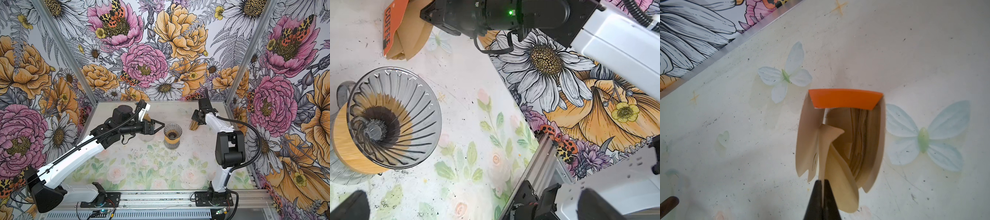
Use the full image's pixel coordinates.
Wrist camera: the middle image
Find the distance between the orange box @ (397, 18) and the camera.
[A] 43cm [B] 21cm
[A]
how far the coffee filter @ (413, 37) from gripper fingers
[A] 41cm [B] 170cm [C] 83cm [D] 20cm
[A]
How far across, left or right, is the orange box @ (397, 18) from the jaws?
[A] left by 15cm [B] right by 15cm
[A]
